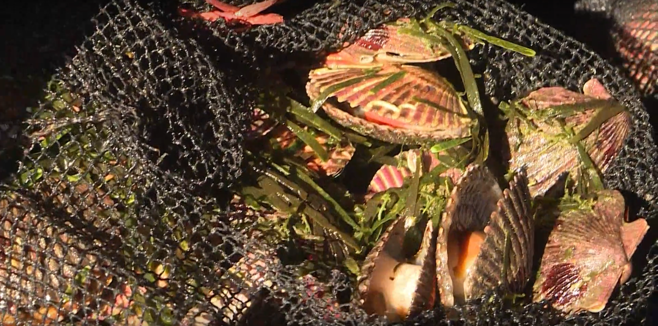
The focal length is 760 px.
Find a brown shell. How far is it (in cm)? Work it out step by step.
Location: (393, 103)
Edges: (306, 87), (470, 119)
Size in pixels = √((470 − 306)² + (119 − 87)²) = 167 px
True size ≈ 6.2 cm
Depth = focal length × true size ÷ size in pixels = 760 × 6.2 ÷ 167 = 28.2 cm
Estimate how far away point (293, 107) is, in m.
0.291
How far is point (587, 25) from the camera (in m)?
0.347
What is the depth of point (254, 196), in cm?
28.2
